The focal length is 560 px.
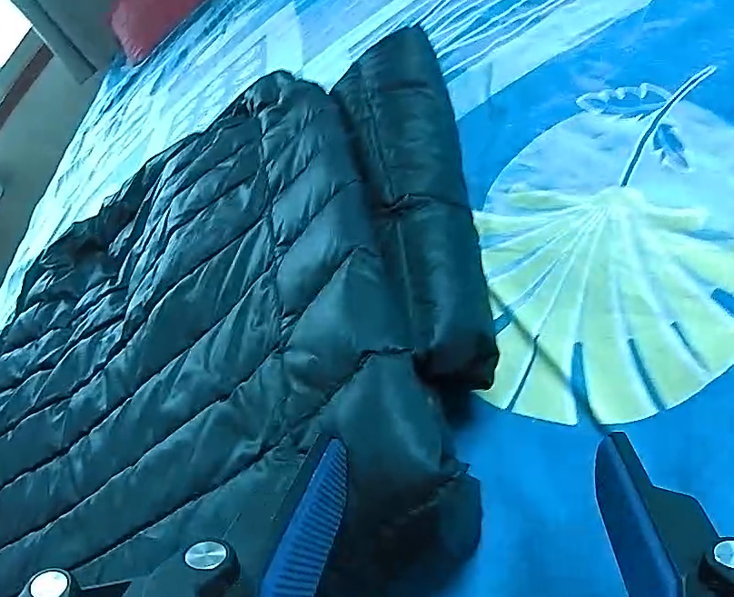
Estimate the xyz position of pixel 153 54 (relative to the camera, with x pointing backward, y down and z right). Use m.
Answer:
(-1.289, -0.622, -0.582)

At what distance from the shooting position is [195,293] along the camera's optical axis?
0.208 meters

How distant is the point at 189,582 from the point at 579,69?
241mm

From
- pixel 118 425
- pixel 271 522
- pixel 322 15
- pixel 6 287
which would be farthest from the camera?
pixel 6 287

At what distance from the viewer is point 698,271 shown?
0.465 feet

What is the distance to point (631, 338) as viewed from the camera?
5.71 inches

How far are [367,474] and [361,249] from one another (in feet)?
0.229

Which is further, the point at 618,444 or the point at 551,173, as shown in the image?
the point at 551,173

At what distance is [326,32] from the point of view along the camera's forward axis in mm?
465

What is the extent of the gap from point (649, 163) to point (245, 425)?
0.521ft

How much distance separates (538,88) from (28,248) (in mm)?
1046

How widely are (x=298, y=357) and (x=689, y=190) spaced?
13.4 centimetres

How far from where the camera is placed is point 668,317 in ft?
0.461

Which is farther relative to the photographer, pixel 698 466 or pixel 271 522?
pixel 698 466

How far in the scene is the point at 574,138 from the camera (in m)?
0.201

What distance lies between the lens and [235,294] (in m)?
0.198

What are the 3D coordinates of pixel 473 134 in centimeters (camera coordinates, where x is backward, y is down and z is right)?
(-24.3, -7.5, 4.7)

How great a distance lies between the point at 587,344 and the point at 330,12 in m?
0.461

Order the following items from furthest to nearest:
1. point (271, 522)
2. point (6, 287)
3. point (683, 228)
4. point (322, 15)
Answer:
point (6, 287)
point (322, 15)
point (683, 228)
point (271, 522)

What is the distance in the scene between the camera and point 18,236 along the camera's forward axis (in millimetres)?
2335

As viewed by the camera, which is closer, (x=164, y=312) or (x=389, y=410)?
(x=389, y=410)

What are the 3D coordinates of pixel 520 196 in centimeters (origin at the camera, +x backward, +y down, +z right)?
(-20.3, -3.9, 5.7)

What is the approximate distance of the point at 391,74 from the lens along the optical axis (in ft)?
0.752
